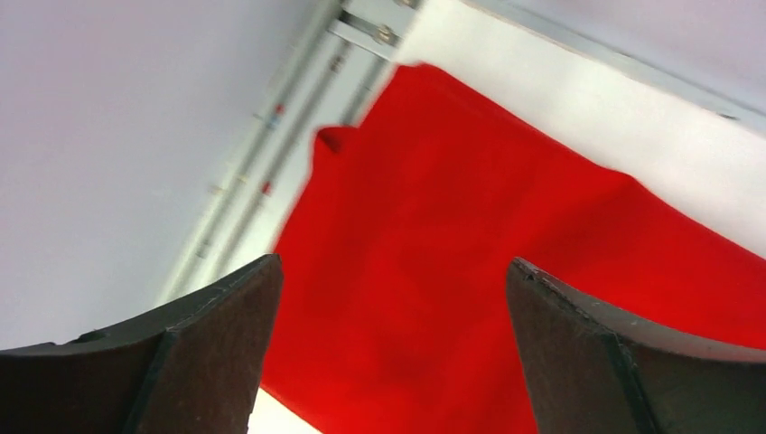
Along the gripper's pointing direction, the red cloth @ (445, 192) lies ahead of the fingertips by 84 mm.
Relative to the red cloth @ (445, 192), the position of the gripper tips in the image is lower.
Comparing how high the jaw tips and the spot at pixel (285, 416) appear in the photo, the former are higher.
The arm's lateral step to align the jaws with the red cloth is 34 mm to the right.
